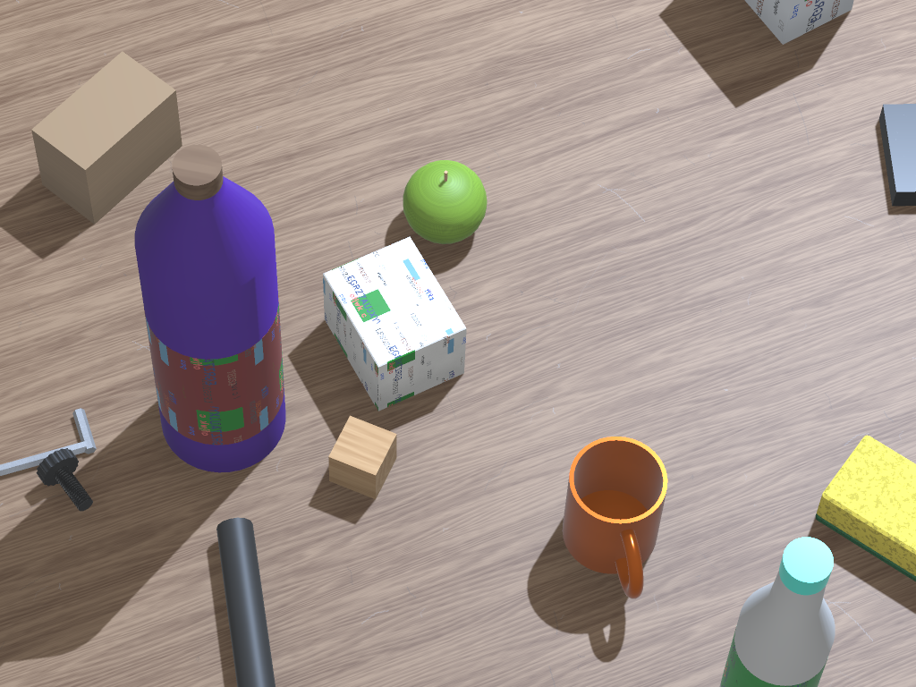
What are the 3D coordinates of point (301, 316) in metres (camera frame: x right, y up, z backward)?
(-0.113, 0.020, -1.875)

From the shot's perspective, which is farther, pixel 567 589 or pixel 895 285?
pixel 895 285

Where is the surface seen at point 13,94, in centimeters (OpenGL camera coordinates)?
(-33.8, 19.0, -197.0)

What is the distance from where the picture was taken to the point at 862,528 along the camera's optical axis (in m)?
1.77

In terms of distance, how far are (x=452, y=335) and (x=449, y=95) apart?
0.26 m

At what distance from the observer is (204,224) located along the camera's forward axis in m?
1.58

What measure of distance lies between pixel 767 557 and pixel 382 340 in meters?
0.30

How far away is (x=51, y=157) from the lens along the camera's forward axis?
187.9 cm

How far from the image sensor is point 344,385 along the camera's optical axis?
6.056ft

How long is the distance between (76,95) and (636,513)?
508 mm

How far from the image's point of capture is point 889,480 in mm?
1776

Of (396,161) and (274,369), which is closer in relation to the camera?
(274,369)

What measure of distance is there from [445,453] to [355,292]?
130 millimetres

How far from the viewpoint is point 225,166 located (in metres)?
1.94

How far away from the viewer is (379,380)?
1.80 meters

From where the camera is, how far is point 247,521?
176.4cm
